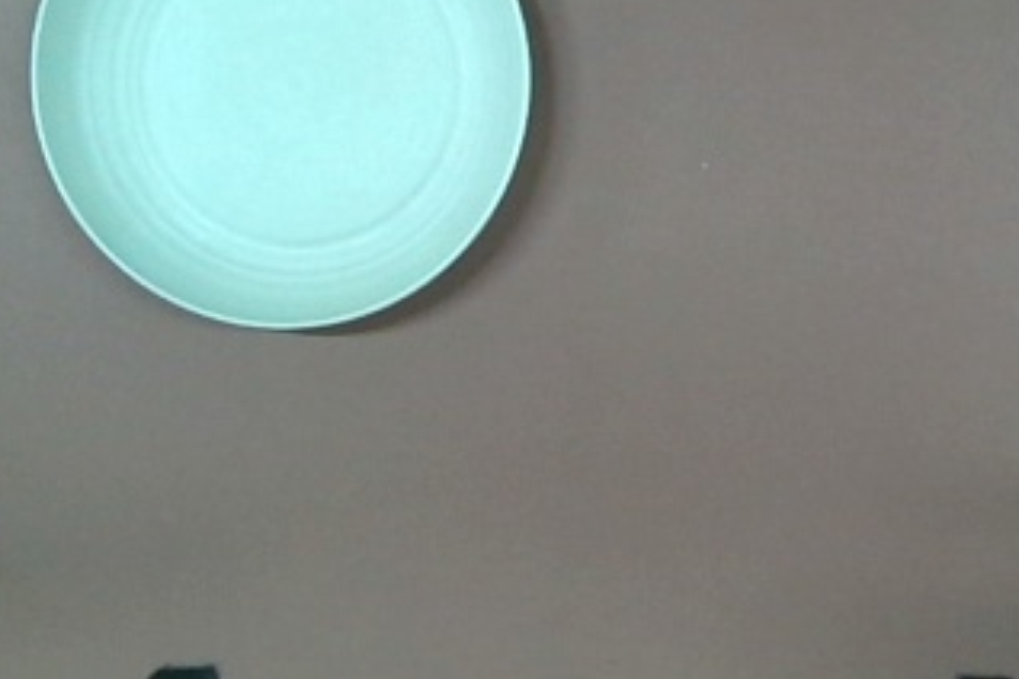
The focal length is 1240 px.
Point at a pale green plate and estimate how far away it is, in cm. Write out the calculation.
Pixel: (283, 52)
Edges: (33, 75), (530, 75)
Apparent size = 530 - 33 = 497 px
Actual size ≈ 22.7 cm
Distance from the camera = focal length × actual size / apparent size = 1240 × 22.7 / 497 = 56.6 cm
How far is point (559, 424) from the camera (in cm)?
58.2
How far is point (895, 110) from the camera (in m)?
0.58
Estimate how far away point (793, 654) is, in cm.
58.3
